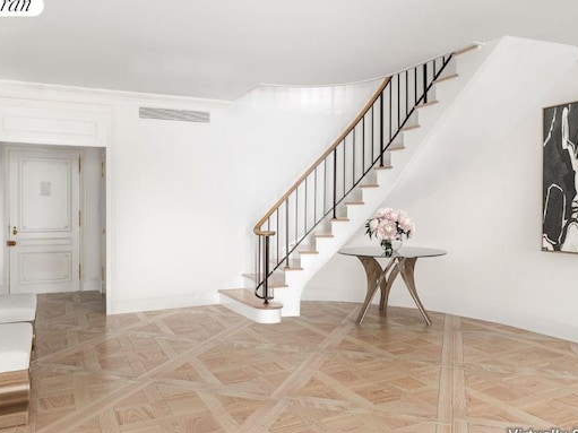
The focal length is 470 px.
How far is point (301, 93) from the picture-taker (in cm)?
687

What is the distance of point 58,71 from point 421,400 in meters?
4.63

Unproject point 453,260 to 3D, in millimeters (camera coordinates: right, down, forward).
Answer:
(2014, 542, 5854)

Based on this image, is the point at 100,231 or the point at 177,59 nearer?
the point at 177,59

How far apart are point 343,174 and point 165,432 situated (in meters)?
4.74

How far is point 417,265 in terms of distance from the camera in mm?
6237

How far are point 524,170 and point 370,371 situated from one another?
2884mm

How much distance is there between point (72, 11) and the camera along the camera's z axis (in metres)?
3.44

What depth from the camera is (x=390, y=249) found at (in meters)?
5.20

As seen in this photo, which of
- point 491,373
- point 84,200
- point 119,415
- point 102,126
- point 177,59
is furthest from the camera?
point 84,200

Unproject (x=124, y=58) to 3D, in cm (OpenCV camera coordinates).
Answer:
(-157, -151, 450)

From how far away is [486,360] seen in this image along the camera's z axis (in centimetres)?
406

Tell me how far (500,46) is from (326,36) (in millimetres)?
1550

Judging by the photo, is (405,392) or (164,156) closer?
(405,392)

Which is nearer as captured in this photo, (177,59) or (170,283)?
(177,59)

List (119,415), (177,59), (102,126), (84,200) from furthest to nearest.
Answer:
(84,200), (102,126), (177,59), (119,415)

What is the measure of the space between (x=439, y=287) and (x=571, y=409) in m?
2.98

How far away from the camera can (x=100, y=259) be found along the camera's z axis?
7387 mm

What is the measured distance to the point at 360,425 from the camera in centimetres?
280

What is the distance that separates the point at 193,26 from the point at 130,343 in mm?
2940

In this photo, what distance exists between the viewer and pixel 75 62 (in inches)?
182

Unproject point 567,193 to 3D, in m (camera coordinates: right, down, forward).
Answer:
(2.70, -0.22, 4.63)

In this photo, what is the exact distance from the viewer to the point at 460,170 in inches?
225
